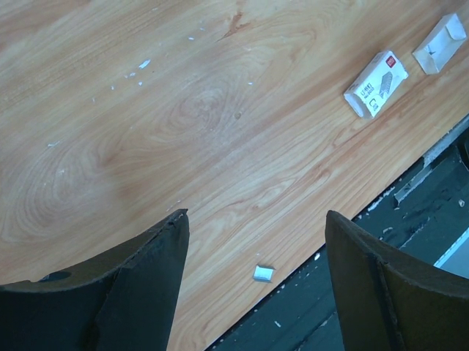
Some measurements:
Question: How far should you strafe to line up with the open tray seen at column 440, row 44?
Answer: It comes to 17.7 centimetres right.

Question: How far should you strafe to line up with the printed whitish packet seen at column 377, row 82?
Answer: It comes to 10.4 centimetres right.

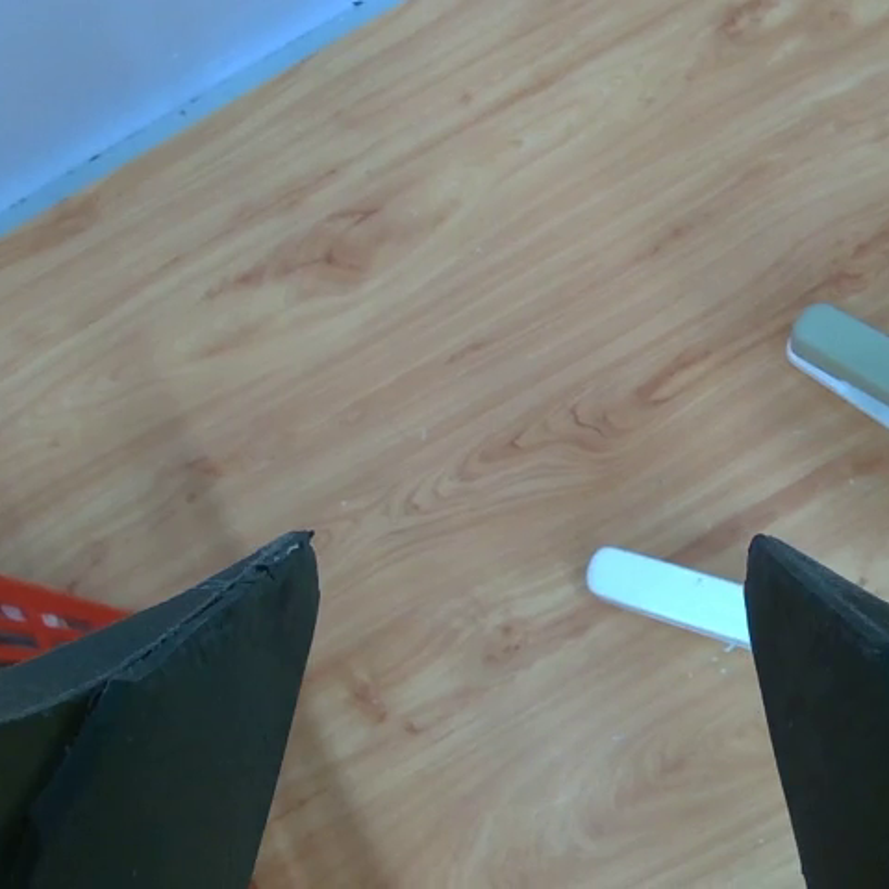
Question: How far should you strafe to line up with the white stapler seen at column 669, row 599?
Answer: It comes to 6.9 centimetres right.

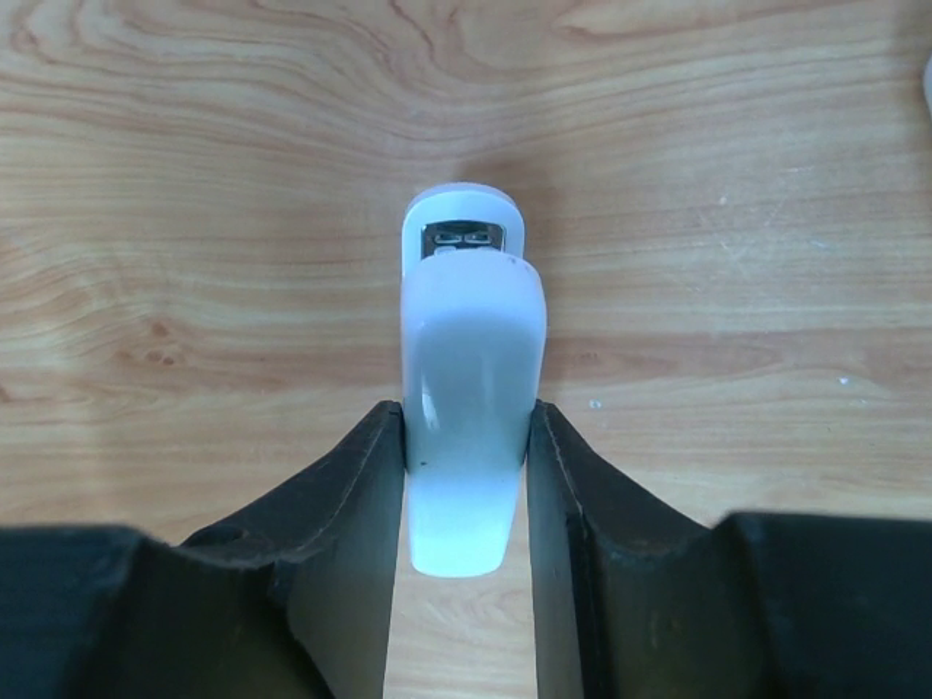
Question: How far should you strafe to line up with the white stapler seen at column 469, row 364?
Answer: It comes to 0.7 centimetres right.

